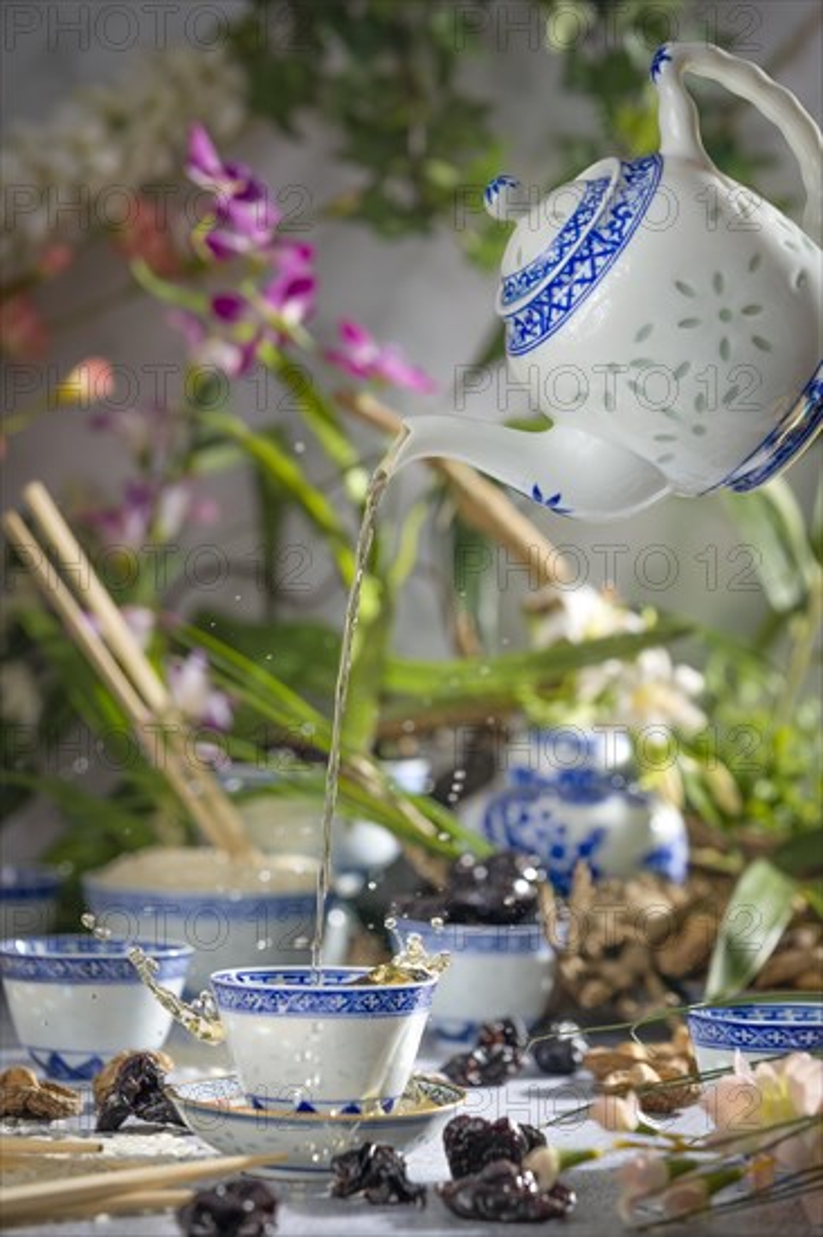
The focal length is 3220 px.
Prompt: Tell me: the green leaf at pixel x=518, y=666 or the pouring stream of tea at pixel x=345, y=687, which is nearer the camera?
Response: the pouring stream of tea

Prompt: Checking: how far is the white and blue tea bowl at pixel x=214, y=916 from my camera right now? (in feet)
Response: Somewhere near 4.5 ft.

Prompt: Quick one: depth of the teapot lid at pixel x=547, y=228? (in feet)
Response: Around 3.7 ft.

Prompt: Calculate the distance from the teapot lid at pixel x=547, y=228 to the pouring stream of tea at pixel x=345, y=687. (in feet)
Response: ~0.6 ft

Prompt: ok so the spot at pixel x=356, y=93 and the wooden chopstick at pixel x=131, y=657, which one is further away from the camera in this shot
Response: The spot at pixel x=356, y=93, by depth.

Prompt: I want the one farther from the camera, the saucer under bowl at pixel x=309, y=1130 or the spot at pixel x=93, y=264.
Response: Probably the spot at pixel x=93, y=264.

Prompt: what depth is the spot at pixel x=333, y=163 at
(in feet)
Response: Its depth is about 6.1 ft.

